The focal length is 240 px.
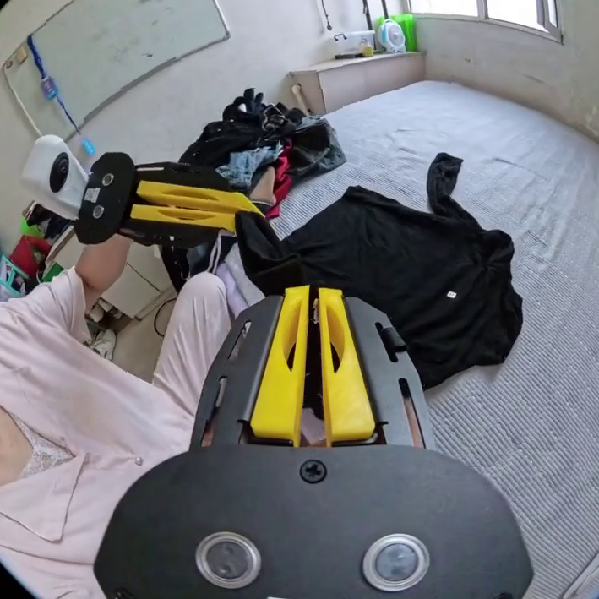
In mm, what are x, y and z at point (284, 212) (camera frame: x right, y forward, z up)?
(-53, 743, 285)

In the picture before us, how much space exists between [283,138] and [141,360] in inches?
58.25

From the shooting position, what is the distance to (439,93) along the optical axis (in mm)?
1071

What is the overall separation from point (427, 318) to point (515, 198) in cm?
54.8

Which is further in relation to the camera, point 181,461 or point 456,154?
point 456,154

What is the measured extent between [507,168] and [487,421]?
862 millimetres

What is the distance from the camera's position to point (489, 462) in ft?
0.863

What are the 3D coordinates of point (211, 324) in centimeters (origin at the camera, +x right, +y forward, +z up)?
(-23.2, 59.8, -6.8)

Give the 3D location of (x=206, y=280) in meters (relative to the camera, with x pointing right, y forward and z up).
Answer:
(-0.254, 0.616, 0.048)

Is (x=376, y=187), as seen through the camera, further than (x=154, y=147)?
No

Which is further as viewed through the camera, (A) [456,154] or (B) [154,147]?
(B) [154,147]

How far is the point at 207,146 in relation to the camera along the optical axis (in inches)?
26.38

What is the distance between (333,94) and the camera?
127.3cm

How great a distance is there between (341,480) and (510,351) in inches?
19.77

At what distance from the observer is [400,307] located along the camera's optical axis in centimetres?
45.5

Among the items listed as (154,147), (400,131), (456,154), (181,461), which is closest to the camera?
(181,461)

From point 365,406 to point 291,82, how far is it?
2107 millimetres

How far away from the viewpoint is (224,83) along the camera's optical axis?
3.857 feet

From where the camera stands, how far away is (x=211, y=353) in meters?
0.580

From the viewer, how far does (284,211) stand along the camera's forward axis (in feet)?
2.445

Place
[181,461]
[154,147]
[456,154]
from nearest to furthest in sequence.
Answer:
1. [181,461]
2. [456,154]
3. [154,147]

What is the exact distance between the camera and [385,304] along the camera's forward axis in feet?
1.535

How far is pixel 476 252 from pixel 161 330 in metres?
1.613
